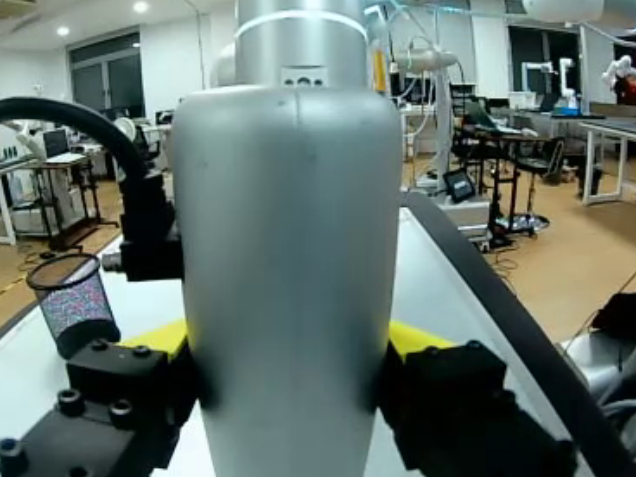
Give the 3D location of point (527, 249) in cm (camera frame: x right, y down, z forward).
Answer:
(139.8, 11.6, 215.1)

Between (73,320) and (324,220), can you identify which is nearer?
(324,220)

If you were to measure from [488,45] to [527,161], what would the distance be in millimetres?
3265

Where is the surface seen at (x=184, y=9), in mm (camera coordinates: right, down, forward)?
(-1935, -3306, 4299)

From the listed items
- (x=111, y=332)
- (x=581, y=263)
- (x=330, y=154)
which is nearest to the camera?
(x=330, y=154)

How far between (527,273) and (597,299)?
0.470 metres

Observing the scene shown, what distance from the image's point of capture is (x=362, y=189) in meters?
0.077

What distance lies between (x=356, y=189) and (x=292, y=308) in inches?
1.14

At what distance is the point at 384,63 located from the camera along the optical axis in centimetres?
144.6

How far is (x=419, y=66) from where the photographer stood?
6.382ft

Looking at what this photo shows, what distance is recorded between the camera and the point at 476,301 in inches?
16.02

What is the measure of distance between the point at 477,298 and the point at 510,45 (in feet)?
18.957

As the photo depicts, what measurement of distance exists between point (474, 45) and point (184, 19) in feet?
14.745

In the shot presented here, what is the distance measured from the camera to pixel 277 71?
20.9cm

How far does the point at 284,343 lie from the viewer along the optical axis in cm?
8.0

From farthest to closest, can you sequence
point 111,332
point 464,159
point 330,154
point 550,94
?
point 550,94 → point 464,159 → point 111,332 → point 330,154

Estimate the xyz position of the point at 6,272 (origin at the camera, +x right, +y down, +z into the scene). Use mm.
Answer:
(-2402, 366, 2077)

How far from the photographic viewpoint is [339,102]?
7.1 centimetres

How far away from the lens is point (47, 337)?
0.346m

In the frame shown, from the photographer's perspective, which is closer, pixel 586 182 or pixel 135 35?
pixel 586 182

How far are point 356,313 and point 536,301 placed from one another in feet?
6.302

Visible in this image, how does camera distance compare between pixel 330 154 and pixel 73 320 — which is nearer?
pixel 330 154

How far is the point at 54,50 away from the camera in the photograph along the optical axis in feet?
14.948
